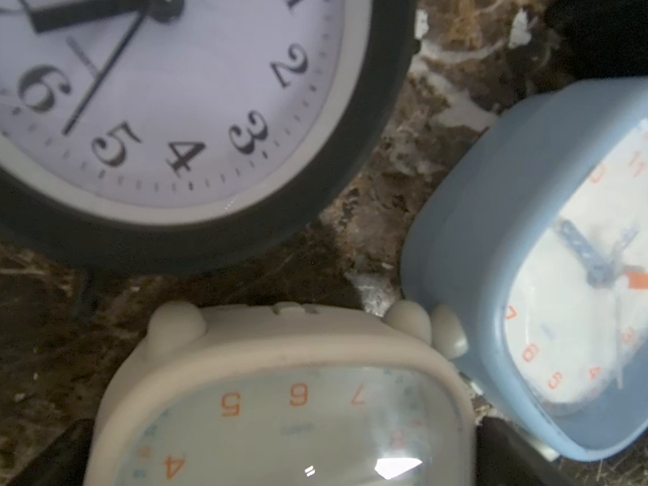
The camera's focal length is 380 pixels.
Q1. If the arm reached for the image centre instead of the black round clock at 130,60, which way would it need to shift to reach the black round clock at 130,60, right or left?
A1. left

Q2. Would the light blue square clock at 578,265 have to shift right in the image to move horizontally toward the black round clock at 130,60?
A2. no

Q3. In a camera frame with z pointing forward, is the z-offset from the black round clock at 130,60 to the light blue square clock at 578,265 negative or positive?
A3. positive

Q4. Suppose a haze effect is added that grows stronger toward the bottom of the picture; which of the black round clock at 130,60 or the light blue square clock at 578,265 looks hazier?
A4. the light blue square clock

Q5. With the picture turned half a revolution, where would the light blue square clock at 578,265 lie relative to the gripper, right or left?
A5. left

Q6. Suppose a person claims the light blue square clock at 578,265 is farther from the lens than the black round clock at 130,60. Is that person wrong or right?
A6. right

